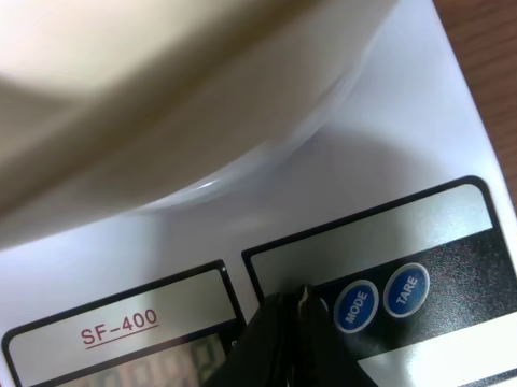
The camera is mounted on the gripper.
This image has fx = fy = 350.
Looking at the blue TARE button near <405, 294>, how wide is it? around 11 millimeters
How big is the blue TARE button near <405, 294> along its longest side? around 16 millimeters
